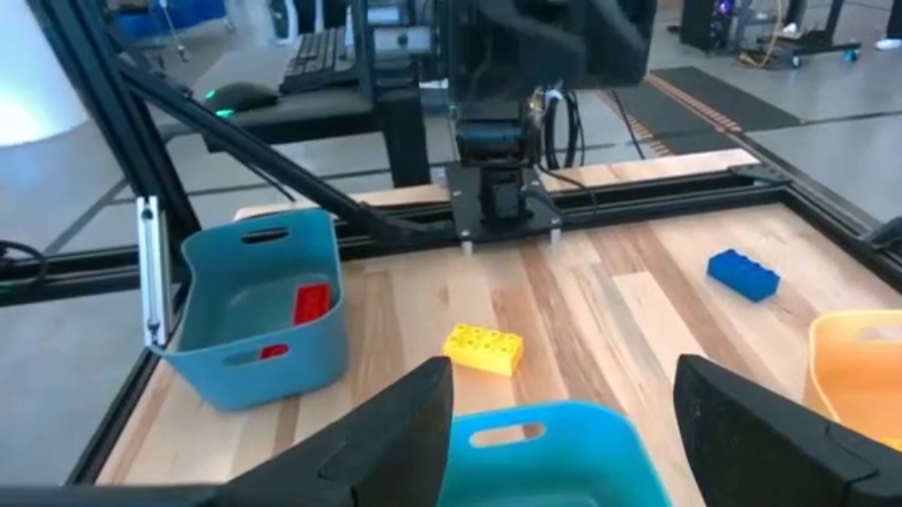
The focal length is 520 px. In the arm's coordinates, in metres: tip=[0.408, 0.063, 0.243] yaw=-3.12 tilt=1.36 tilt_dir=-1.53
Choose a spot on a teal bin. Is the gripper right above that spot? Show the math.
Teal bin: at (526, 435)
Spot straight below the gripper: below the picture
Gap right in the picture ≈ -0.020 m
Gap up in the picture ≈ 0.154 m
Picture right, in the arm's axes = (cos(yaw), sin(yaw)) = (cos(-3.12), sin(-3.12)) = (-1.000, -0.022)
Picture up, in the arm's axes = (-sin(yaw), cos(yaw)) = (0.022, -1.000)
Move = gap right × picture right + gap up × picture up = -0.020 × (-1.000, -0.022) + 0.154 × (0.022, -1.000) = (0.023, -0.154) m
Goal = tip + move = (0.408, 0.063) + (0.023, -0.154) = (0.431, -0.091) m
Distance to move = √(0.023² + (-0.154)²) = 0.156 m
Lined up (within 0.02 m)? 0.156 ≥ 0.02, so no
